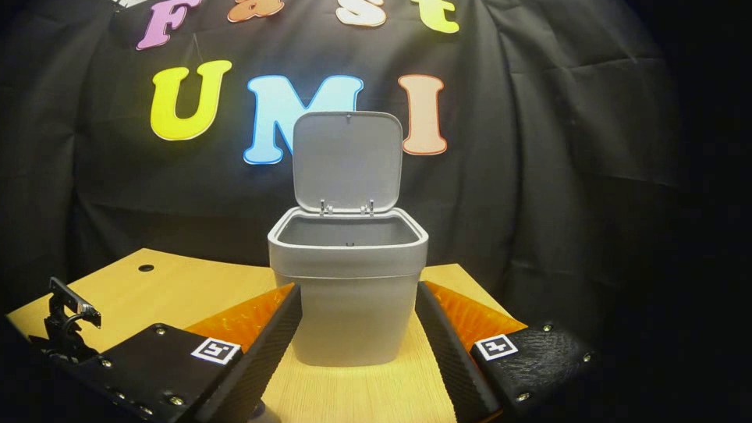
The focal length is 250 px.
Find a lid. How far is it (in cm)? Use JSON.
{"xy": [346, 141], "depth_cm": 42.8}
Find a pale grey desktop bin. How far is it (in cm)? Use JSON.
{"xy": [367, 296], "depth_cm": 27.1}
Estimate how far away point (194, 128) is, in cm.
61.7
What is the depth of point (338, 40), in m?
0.67
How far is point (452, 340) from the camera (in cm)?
7.7
